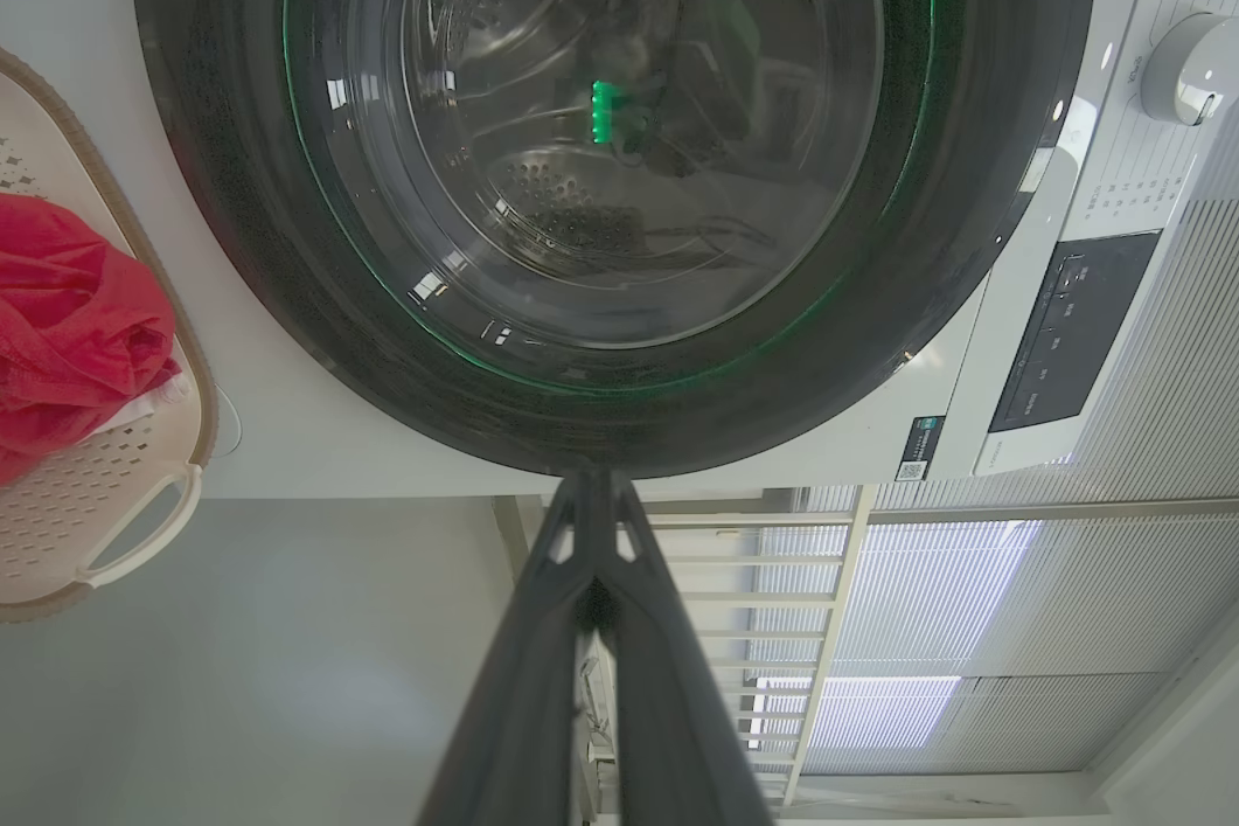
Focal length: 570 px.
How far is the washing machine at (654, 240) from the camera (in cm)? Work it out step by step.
Physical span ≈ 63.1 cm
Opposite edges: (218, 240), (1170, 240)
Span in pixels = 1170 - 218 = 952 px
Distance = focal length × physical span / span in pixels = 570 × 63.1 / 952 = 37.8 cm
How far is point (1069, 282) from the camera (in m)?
0.386
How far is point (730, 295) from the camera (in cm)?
39.5
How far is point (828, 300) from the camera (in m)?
0.368
